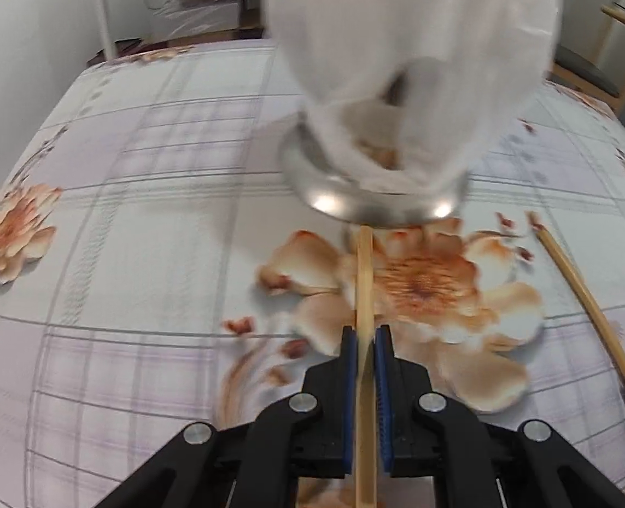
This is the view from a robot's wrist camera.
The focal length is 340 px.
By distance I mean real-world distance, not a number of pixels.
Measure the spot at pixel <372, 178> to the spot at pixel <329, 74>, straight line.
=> It comes to 4.6 cm.
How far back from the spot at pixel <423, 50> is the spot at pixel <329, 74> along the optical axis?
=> The spot at pixel <329, 74> is 2.4 cm farther back.
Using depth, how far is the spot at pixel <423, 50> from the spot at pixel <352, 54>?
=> Roughly 2.5 cm in a straight line.
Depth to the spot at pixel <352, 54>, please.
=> The camera is 10.1 cm from the spot at pixel <352, 54>.
